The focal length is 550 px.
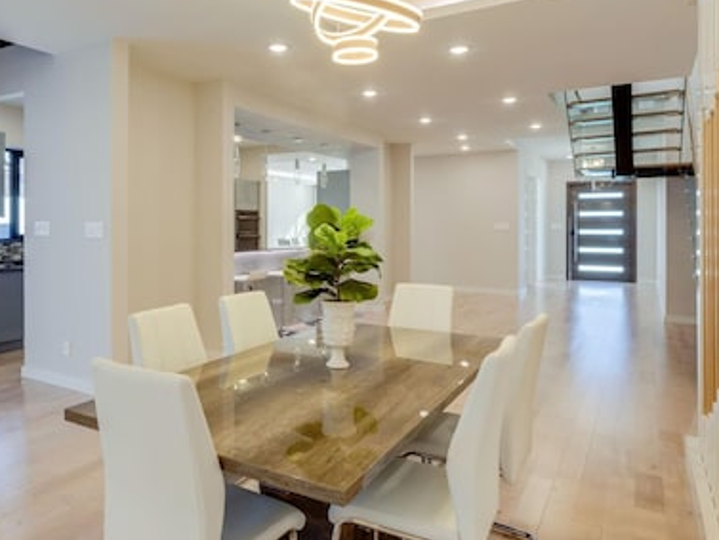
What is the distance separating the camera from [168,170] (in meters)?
4.66

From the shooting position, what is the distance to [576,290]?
11268mm

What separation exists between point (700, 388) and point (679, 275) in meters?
5.26

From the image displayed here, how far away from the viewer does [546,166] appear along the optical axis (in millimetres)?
13164

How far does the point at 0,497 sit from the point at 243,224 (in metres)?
6.45

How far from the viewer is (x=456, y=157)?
10651 millimetres

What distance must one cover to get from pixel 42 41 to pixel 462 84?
11.9ft

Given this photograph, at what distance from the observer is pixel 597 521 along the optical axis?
8.71ft

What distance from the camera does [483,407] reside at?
156cm

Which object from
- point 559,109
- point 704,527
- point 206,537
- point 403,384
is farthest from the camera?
point 559,109

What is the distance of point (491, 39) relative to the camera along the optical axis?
3.97 metres

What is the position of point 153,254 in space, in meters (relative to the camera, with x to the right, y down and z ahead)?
(-1.77, -0.13, 4.53)

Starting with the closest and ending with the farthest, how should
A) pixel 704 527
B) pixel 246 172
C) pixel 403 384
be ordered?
pixel 403 384 → pixel 704 527 → pixel 246 172

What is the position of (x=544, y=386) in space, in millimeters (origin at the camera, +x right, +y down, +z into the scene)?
(1404, 892, 4675)

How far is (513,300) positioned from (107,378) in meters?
8.89

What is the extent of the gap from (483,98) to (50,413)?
494 cm

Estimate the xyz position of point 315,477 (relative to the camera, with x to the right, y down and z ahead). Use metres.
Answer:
(-0.11, 0.48, 1.31)

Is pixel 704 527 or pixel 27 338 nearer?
pixel 704 527

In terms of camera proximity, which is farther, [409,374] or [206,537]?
[409,374]

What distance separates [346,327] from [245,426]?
0.82m

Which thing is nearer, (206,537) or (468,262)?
(206,537)

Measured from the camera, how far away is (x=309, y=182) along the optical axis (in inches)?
456

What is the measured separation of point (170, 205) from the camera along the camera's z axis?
471 centimetres
